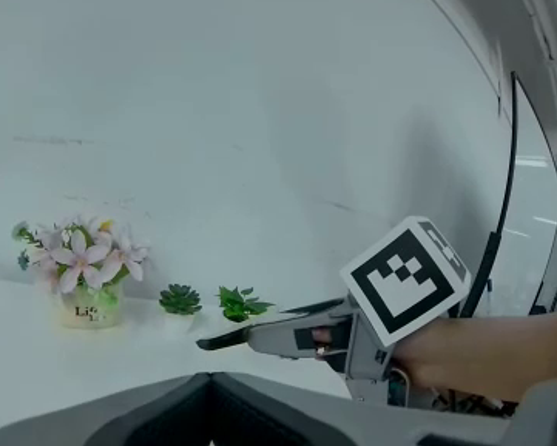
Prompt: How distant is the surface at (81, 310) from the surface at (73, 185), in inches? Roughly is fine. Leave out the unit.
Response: 11

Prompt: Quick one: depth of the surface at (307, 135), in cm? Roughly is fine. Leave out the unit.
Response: 61

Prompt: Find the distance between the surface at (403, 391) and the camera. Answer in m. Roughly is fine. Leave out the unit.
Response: 0.17

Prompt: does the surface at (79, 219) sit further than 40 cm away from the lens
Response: no

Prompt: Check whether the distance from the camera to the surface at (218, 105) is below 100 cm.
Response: yes

